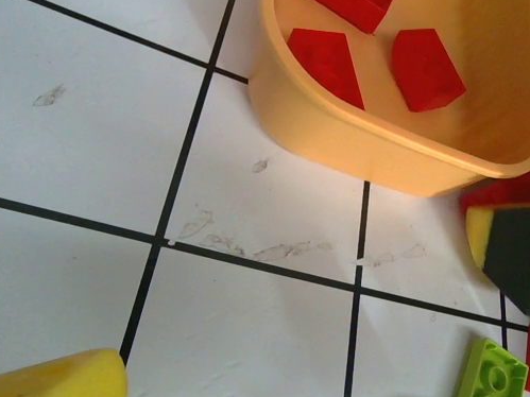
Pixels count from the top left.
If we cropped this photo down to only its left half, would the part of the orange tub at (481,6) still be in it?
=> no
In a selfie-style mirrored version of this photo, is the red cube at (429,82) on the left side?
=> yes
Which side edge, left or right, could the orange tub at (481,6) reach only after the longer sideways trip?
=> left
